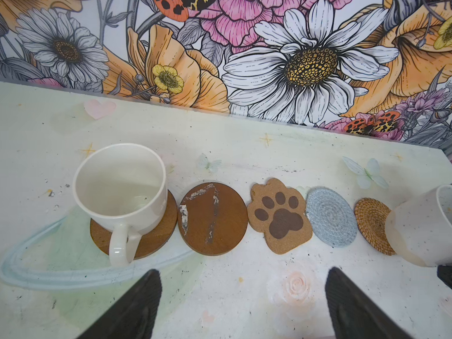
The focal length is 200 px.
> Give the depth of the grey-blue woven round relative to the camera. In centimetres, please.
36.7 centimeters
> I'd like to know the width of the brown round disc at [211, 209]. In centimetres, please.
10.7 centimeters
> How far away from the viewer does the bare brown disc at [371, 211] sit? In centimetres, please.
40.3 centimeters
